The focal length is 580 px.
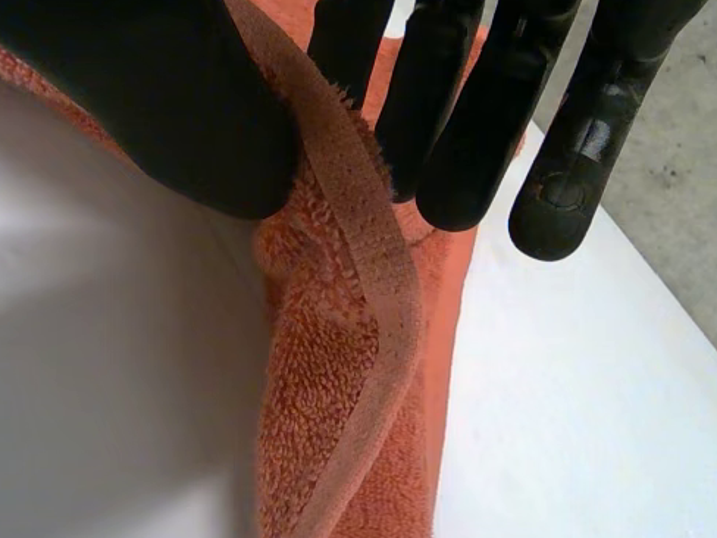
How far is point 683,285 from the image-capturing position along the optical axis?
0.616 meters

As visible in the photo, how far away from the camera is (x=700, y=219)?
0.594 metres

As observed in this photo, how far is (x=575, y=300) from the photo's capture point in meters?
0.468

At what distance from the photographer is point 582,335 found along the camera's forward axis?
447mm

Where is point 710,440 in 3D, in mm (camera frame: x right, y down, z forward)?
(292, 142, 477)

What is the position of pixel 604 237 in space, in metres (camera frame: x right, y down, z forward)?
(0.249, -0.032, 0.580)

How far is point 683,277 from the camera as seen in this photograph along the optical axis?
2.014 feet

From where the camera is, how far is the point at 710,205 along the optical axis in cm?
58.7

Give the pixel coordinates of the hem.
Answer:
(379,266)

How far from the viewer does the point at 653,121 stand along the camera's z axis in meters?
0.599

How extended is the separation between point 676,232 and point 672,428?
0.806ft

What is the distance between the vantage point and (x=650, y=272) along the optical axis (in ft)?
1.971

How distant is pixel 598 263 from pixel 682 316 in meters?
0.133

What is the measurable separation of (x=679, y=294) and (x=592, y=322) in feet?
0.727
